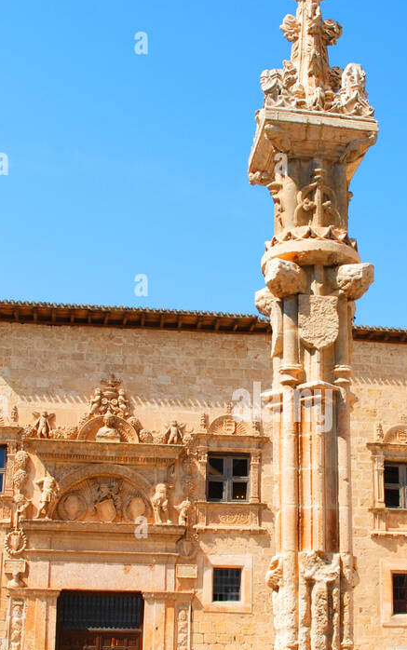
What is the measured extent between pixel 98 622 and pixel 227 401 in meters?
5.41

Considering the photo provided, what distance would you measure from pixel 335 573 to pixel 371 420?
15356 millimetres

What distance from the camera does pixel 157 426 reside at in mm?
20243

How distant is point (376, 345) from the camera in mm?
21565

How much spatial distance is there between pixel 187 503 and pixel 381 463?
4412 mm

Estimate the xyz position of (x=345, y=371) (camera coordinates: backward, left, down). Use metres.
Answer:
(-6.50, -0.97, 0.31)

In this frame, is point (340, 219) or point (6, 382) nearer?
point (340, 219)

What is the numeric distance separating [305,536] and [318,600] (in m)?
0.43

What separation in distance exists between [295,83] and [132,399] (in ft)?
44.9

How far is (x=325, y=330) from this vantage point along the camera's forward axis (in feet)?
21.5

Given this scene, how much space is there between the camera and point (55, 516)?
19392 millimetres

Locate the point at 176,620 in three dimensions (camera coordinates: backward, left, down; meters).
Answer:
(-19.11, 0.58, 6.07)

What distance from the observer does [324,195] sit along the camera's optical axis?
692 cm

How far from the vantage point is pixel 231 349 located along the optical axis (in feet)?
69.0

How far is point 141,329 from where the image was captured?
2086cm

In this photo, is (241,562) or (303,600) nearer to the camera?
(303,600)

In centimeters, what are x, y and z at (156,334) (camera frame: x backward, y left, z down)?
(-2091, 100, 23)

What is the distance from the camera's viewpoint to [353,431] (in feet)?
68.6

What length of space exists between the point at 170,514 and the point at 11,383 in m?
4.28

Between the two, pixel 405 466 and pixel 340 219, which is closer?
pixel 340 219

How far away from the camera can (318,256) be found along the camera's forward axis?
264 inches
